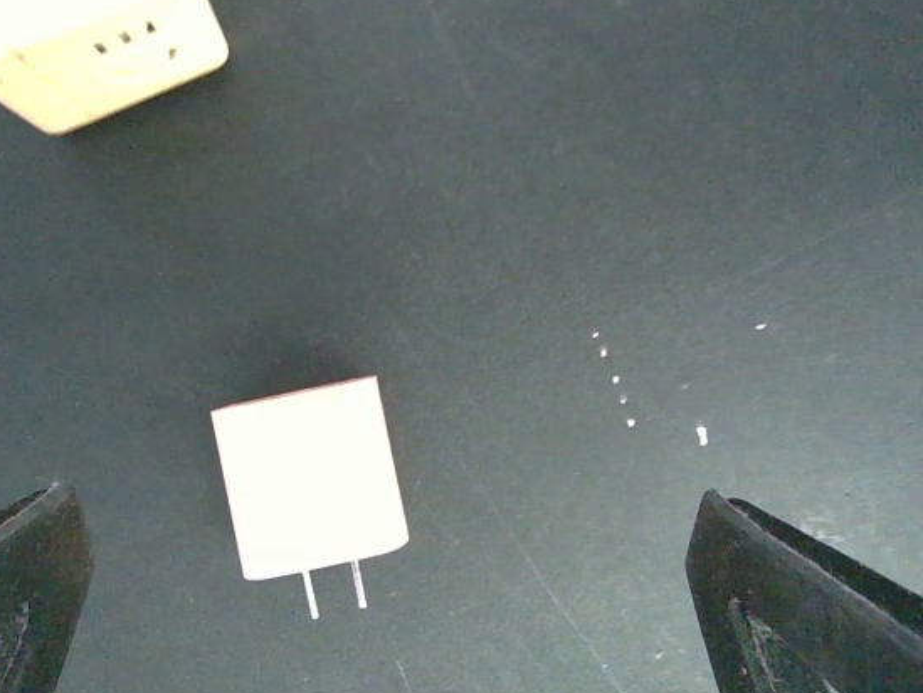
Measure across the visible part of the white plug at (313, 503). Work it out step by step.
Real size ~ 4.0 cm
Edge pixels: (233, 520), (397, 486)
Size in pixels = sqrt((397 - 233)**2 + (520 - 486)**2) = 167 px
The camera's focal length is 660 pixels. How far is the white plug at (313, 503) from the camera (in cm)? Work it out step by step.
Depth = focal length * real size / size in pixels = 660 * 4.0 / 167 = 15.8 cm
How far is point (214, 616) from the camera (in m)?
0.182
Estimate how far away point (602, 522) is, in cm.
18.4
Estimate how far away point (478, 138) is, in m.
0.193
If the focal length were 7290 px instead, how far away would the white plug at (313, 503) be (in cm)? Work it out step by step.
Depth = focal length * real size / size in pixels = 7290 * 4.0 / 167 = 174.6 cm
